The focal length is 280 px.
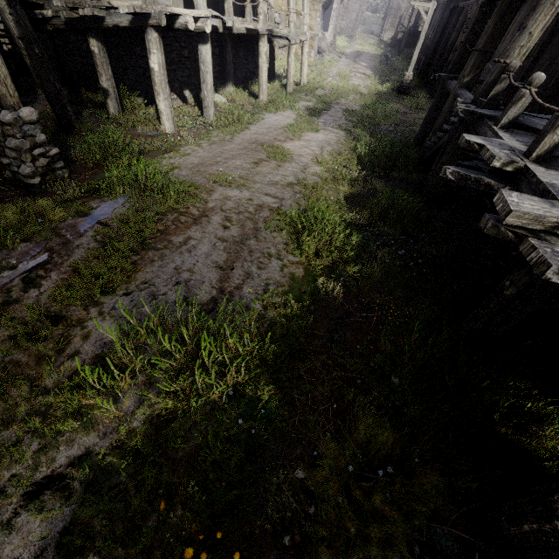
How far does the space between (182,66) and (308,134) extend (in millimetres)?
6188

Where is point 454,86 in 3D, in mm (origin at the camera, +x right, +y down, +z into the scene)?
(4844, -5327, 7730)

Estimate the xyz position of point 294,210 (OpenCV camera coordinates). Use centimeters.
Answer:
(29, -130, 522)

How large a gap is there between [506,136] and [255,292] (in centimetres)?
462

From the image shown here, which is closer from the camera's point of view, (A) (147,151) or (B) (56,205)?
(B) (56,205)

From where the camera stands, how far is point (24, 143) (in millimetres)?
5051

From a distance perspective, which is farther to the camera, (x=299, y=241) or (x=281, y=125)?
(x=281, y=125)

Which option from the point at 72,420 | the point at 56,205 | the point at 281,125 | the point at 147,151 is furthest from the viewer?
the point at 281,125

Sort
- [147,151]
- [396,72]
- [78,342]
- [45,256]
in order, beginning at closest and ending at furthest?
[78,342], [45,256], [147,151], [396,72]

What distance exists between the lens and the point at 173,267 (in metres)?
3.98

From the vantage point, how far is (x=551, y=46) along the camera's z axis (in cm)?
793

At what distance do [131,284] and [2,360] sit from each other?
4.63 ft

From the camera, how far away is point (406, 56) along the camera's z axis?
3303 cm

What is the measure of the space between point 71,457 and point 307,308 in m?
2.80

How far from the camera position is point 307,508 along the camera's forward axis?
2279 mm

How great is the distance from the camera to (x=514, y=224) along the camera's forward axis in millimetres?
2609

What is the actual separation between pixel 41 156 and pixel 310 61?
90.2 feet

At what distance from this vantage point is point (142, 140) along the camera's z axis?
7457mm

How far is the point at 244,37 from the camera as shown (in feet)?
47.1

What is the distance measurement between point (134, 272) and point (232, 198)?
2675 millimetres

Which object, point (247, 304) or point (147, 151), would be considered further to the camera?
point (147, 151)

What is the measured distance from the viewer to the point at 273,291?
3.90m

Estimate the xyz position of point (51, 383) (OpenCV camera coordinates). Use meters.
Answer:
(-2.16, 0.98, 2.64)
